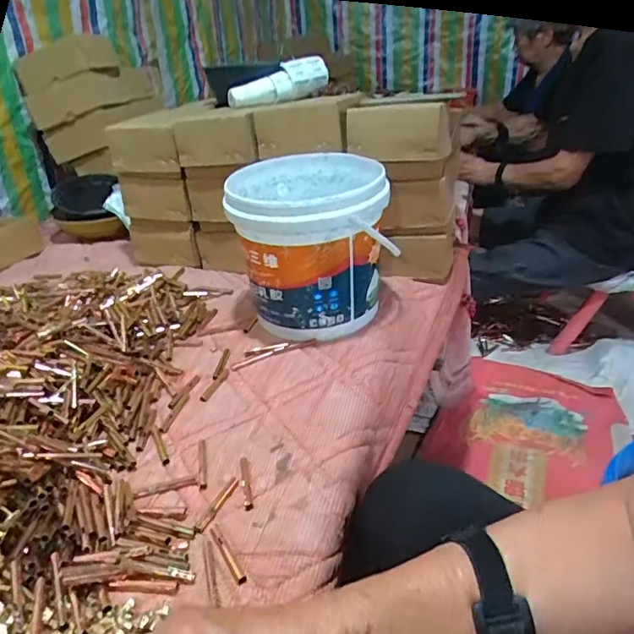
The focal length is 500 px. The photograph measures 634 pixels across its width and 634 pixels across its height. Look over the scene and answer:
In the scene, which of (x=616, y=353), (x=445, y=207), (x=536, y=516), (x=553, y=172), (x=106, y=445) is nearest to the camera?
(x=536, y=516)

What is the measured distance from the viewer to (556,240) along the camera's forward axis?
1.241 meters

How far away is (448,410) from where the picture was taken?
44.12 inches

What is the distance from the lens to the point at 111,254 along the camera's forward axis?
3.151ft

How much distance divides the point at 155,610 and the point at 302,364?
0.313 m

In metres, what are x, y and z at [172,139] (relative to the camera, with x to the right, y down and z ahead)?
(-0.218, -0.268, 0.757)

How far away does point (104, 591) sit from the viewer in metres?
0.382

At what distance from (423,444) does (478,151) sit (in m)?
0.816

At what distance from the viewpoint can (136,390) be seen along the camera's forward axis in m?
0.586

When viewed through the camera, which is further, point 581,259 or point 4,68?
point 581,259

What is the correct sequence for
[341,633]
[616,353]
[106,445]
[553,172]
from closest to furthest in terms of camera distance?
[341,633], [106,445], [553,172], [616,353]

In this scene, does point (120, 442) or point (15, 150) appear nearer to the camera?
point (120, 442)

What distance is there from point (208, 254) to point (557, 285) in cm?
94.7

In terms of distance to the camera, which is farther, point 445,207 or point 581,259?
point 581,259

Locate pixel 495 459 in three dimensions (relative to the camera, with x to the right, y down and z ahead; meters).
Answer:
(0.384, 0.306, 1.081)

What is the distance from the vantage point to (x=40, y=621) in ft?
1.174

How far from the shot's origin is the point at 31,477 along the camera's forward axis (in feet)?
1.412

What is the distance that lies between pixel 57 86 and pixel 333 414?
0.936 m

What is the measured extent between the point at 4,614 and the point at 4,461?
0.394 ft

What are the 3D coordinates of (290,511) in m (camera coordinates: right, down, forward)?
(-0.023, 0.167, 0.433)

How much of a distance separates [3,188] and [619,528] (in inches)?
47.52

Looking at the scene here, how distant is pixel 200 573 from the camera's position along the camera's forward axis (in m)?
0.390

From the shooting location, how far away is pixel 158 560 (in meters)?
0.395
